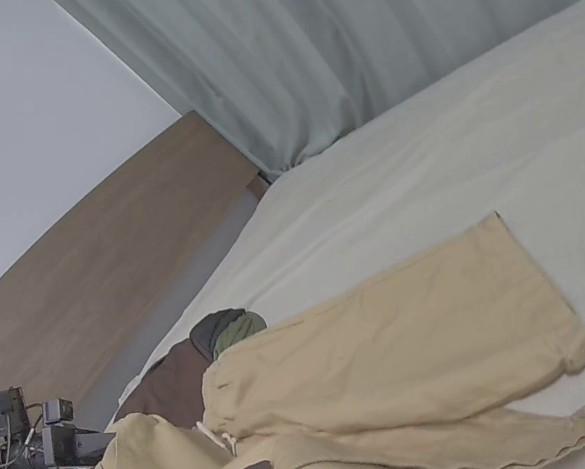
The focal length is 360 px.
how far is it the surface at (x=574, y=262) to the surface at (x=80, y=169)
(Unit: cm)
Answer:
Around 134.3cm.
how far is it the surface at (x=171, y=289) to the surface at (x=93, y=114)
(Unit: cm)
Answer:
Around 75.4cm.
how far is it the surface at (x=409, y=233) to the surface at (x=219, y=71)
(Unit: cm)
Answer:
Around 113.6cm.
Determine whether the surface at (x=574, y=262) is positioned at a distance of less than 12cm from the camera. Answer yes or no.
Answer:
No.
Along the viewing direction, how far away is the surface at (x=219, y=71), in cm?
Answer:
134.3cm from the camera.
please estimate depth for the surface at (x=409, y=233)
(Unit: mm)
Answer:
Roughly 517mm.
